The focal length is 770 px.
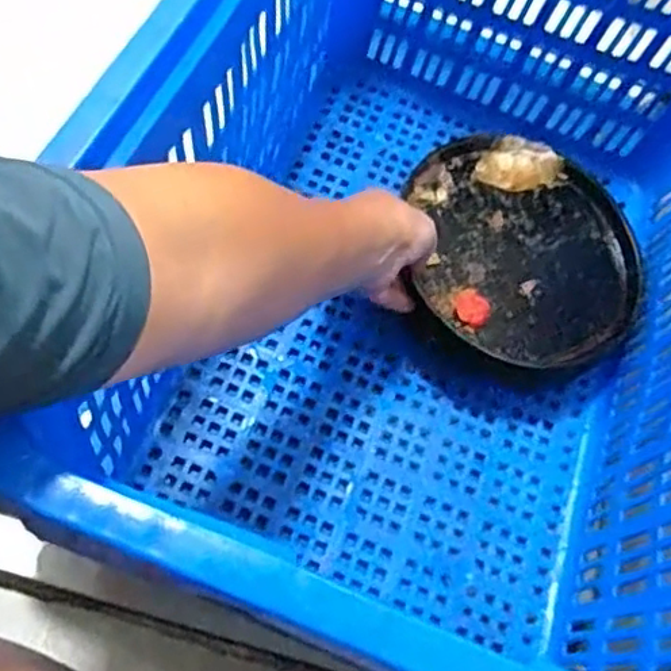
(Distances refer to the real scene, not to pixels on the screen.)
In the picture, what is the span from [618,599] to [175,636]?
39.8 cm

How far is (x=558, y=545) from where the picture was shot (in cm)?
67.7

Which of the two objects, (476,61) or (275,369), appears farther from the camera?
(476,61)

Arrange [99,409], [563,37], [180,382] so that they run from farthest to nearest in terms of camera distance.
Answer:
[563,37] → [180,382] → [99,409]

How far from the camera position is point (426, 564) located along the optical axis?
65.2 centimetres

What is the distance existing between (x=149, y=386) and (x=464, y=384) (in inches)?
11.39

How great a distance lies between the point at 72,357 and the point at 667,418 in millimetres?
484

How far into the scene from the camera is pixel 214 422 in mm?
665

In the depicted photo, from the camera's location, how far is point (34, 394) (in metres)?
0.26

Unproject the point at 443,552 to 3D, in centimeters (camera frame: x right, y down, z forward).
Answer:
(8.7, 17.8, 65.9)

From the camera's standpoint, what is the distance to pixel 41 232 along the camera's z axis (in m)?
0.24

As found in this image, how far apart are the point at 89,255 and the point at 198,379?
42.1 cm

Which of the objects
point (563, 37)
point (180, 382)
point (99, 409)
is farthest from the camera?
point (563, 37)

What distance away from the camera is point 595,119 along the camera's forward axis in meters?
0.82

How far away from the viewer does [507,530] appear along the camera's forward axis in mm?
678

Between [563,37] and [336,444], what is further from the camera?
[563,37]

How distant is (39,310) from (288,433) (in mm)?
449

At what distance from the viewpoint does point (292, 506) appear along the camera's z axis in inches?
25.63

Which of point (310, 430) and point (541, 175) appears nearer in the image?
point (310, 430)

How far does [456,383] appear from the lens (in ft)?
2.40

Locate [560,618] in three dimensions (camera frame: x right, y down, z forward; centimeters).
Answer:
(17.3, 22.0, 63.5)

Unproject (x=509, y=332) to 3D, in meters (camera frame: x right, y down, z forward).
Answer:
(0.148, -0.004, 0.688)

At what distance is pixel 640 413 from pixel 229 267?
436mm
